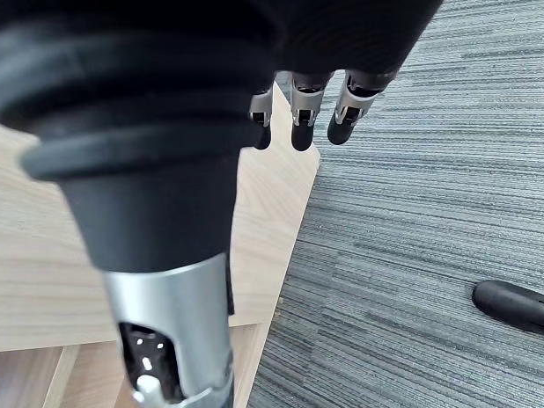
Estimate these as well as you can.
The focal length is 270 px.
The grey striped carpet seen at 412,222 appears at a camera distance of 58.1 cm.
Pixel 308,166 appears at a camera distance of 65.4 cm.
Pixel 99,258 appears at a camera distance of 5.1 cm.
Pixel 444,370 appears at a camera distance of 47.8 cm.
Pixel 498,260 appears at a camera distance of 49.6 cm.
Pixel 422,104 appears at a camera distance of 64.8 cm.
